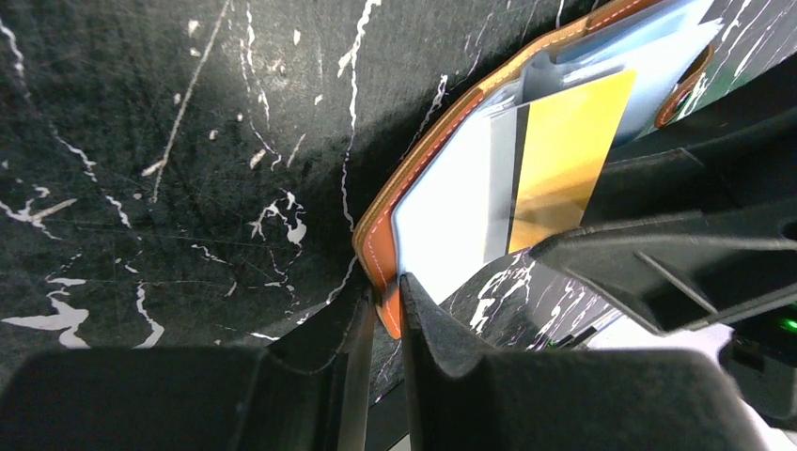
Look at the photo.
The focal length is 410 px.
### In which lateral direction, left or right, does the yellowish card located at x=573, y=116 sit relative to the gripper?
Right.

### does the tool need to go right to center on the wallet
Yes.

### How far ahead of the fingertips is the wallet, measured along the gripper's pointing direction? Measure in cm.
2.1cm.

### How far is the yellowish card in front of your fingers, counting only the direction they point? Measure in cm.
2.9cm.

